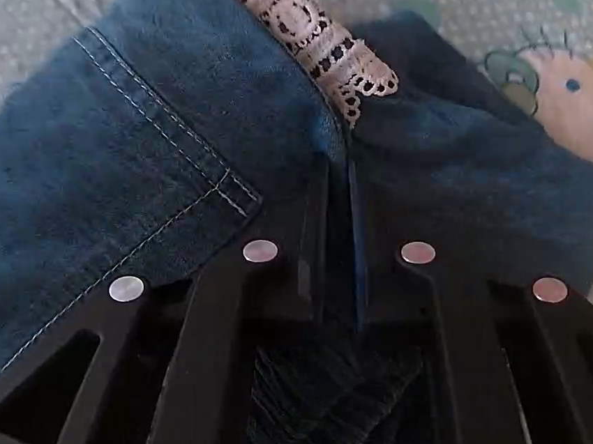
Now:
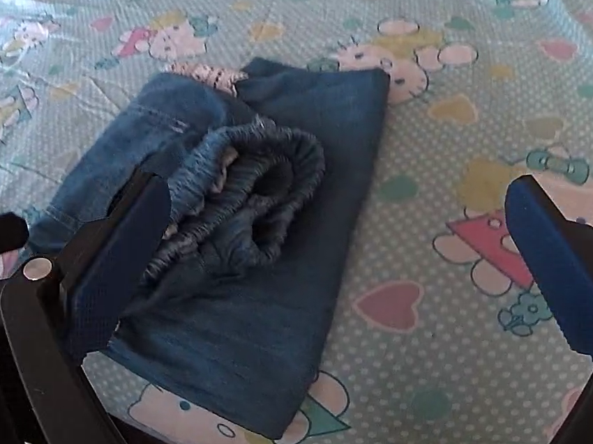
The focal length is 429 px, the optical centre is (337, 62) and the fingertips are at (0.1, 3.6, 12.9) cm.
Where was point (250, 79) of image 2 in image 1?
[400, 95]
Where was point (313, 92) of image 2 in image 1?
[516, 182]
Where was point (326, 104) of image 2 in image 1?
[536, 219]
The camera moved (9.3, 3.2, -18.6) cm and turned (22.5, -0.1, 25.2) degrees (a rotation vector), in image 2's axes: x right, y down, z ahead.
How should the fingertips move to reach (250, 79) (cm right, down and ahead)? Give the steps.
Same point in image 1: (400, 95)
Lens distortion: small
Corrected for the turn = (400, 95) rotated by (-22.5, 0.1, -25.2) degrees = (455, 238)
Parallax in x = 455 - 250 = 205 px
Pixels from centre = 455 - 337 = 118 px
Depth = (focal length × move right - pixels from centre × move ahead) / parallax = (429 × 9.3 - 118 × (-18.6)) / 205 = (3989.7 - (-2194.8)) / 205 = 6184.5 / 205 = 30.2 cm
Right of the camera = (x - centre x) × depth / focal length = (250 - 337) × 30.2 / 429 = -6.1 cm
Down from the camera = (y - centre y) × depth / focal length = (79 - 62) × 30.2 / 429 = 1.2 cm
Offset = (right, down, depth) - fingertips = (-6.1, 1.2, 30.2) - (0.1, 3.6, 12.9) = (-6.2, -2.4, 17.3) cm
Between the fingers? no
